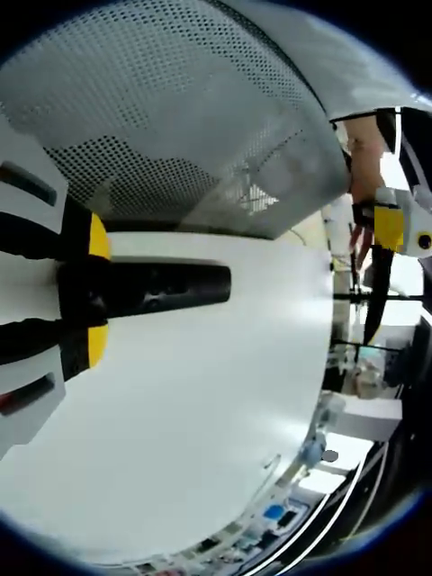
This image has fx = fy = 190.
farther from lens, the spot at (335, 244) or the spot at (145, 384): the spot at (335, 244)
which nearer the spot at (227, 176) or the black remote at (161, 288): the black remote at (161, 288)
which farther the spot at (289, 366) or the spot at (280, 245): the spot at (289, 366)
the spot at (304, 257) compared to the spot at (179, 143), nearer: the spot at (179, 143)
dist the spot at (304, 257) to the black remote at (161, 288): 14.2 inches
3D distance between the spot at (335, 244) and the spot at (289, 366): 142.8 inches
